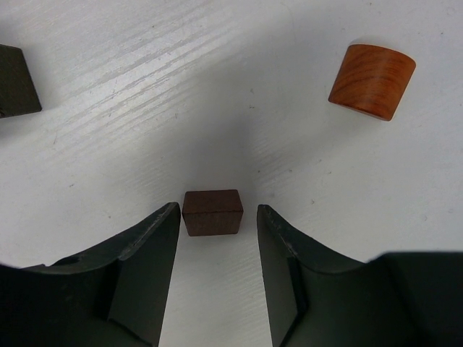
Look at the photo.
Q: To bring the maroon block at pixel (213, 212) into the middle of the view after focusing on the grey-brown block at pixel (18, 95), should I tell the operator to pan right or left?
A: Right
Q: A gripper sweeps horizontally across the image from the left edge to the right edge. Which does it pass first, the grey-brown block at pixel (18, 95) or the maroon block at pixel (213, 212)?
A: The grey-brown block
